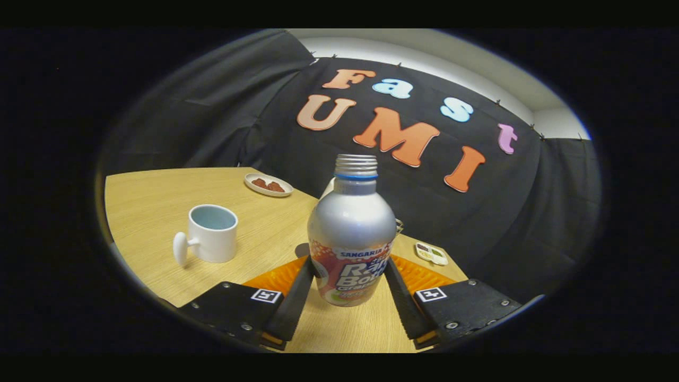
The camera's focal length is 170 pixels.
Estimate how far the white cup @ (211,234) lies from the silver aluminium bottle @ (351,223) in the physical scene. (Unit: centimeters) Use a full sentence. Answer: Between the silver aluminium bottle @ (351,223) and the white cup @ (211,234), the distance is 18.4 cm.
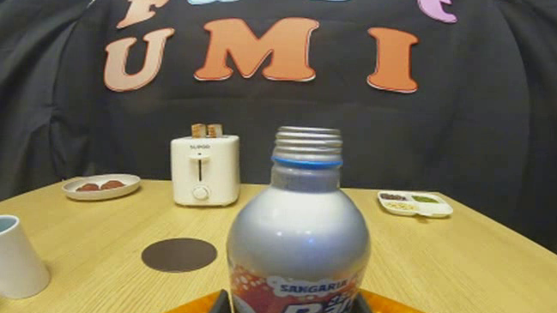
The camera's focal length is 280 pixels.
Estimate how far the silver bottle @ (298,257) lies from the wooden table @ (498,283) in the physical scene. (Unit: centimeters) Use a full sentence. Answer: Between the wooden table @ (498,283) and the silver bottle @ (298,257), the distance is 35.4 cm.
